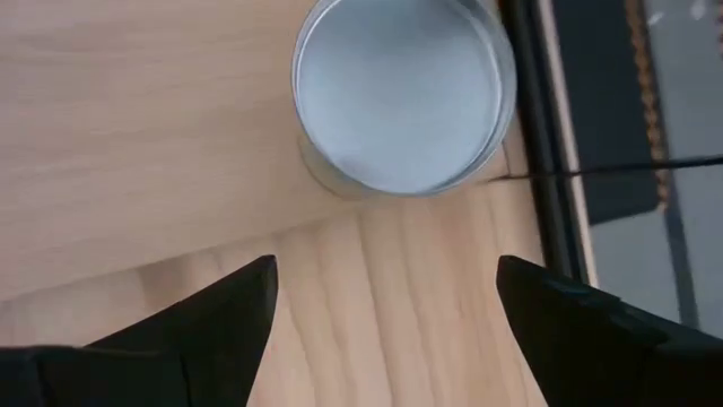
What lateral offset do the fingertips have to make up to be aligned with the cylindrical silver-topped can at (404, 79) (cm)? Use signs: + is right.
0.4
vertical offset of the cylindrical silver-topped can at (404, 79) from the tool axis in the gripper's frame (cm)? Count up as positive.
5.2
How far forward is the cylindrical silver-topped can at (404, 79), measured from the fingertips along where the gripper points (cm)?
2.3
